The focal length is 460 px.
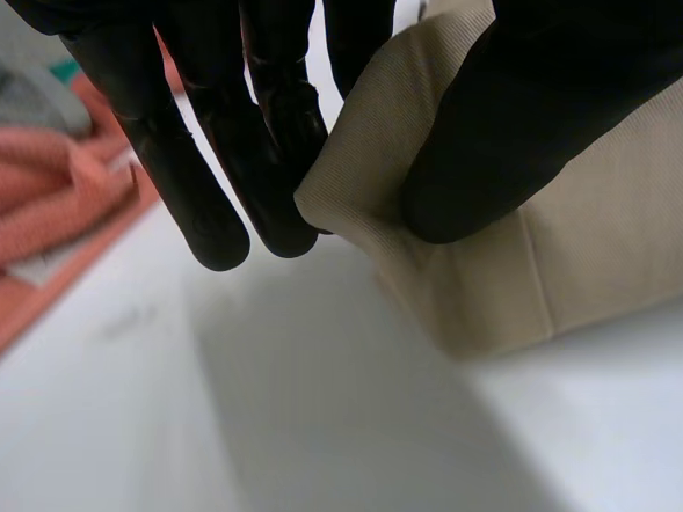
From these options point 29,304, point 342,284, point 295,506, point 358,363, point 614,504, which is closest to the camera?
point 614,504

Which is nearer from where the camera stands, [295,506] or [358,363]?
[295,506]

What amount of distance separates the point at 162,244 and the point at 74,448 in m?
0.107

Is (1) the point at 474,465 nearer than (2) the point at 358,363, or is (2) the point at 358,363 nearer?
(1) the point at 474,465

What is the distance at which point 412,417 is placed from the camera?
136 millimetres

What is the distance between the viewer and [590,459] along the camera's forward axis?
0.116m

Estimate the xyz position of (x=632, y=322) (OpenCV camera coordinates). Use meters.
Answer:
(0.089, 0.020, 0.138)

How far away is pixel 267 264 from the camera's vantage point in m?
0.203

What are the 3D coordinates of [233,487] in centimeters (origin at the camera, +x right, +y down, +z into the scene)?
(-3.3, 7.1, 13.7)

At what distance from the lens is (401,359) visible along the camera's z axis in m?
0.150

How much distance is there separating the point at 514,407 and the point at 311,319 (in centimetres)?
7.8

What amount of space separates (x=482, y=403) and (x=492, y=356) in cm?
1.5

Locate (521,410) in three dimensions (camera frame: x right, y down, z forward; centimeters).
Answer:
(5.1, 4.4, 12.8)

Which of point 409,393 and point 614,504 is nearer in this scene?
point 614,504

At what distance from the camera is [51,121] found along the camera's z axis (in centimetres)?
33.8

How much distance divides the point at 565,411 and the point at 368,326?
0.068 metres

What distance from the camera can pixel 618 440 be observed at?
0.117 meters

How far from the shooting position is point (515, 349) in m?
0.138

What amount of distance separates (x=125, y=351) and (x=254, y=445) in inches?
3.16

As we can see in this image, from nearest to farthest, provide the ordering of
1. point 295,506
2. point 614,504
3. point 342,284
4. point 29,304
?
point 614,504, point 295,506, point 342,284, point 29,304

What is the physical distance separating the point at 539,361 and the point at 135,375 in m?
0.149

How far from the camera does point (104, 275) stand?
0.770 ft

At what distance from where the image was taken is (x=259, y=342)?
0.568ft
